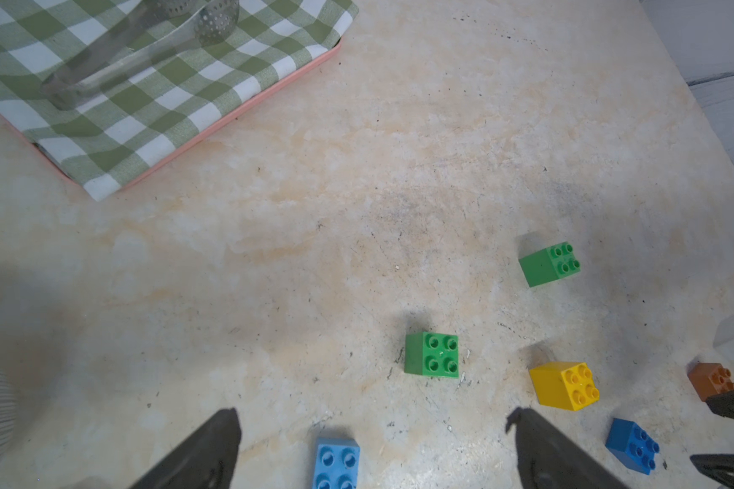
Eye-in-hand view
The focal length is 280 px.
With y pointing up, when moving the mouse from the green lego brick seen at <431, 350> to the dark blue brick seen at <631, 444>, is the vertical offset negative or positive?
Negative

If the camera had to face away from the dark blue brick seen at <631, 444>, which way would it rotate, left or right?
Left

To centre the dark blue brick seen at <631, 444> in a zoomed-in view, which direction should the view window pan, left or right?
Right

